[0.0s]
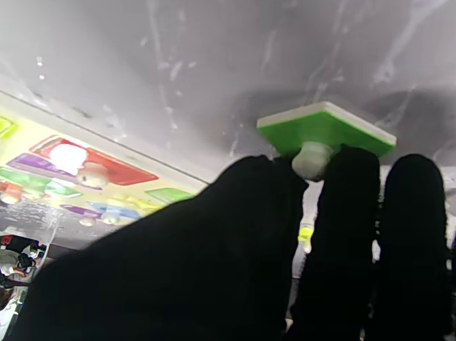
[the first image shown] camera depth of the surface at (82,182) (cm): 23.9
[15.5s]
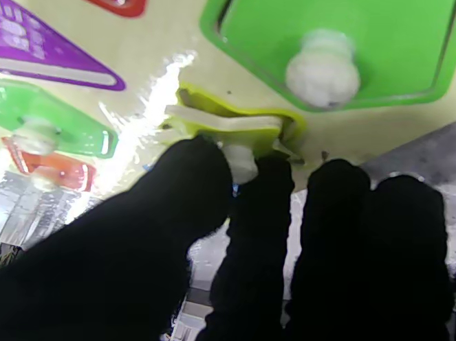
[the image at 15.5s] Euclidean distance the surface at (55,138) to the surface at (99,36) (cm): 7.2
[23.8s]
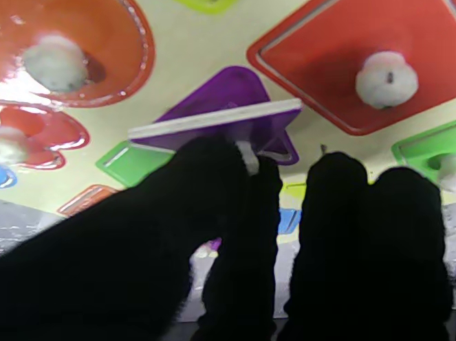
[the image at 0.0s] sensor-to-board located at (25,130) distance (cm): 17.3
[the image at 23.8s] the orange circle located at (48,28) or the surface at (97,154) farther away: surface at (97,154)
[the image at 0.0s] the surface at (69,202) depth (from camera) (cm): 30.8
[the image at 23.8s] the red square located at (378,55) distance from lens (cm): 8.8
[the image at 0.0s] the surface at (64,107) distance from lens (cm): 15.0
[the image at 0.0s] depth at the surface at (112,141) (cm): 17.0
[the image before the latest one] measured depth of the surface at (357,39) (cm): 7.0
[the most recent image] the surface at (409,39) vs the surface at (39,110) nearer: surface at (409,39)
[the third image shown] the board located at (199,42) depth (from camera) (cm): 9.8
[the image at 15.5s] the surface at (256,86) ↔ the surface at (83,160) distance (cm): 10.9
